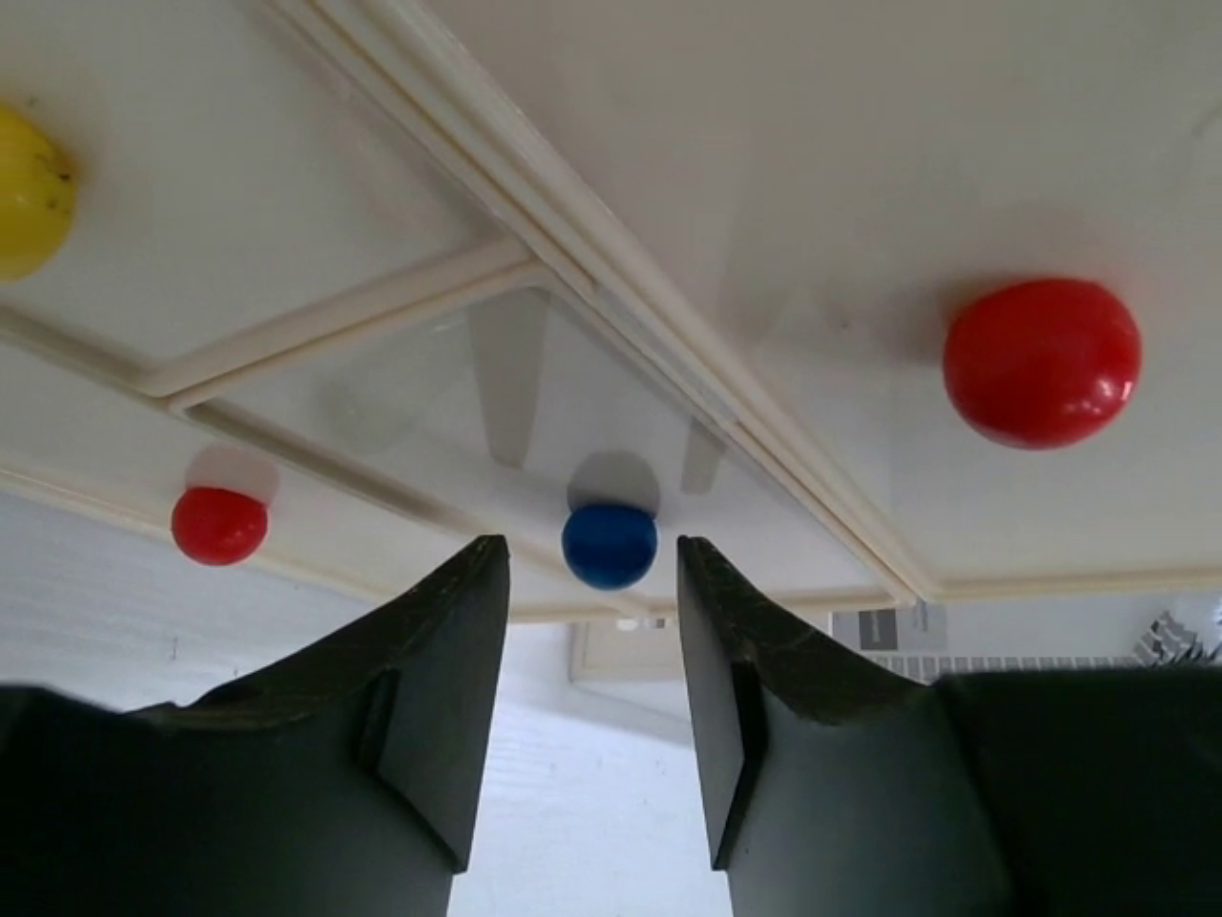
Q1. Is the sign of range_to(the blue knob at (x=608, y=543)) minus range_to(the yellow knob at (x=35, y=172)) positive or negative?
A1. positive

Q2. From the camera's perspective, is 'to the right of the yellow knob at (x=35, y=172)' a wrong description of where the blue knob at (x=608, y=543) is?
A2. no

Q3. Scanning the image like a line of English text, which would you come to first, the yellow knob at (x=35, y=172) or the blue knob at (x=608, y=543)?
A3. the yellow knob

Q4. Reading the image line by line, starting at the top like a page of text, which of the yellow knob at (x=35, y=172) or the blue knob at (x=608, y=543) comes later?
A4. the blue knob

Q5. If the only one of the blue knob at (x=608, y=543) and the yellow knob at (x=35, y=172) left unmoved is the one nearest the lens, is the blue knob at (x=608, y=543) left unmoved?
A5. no

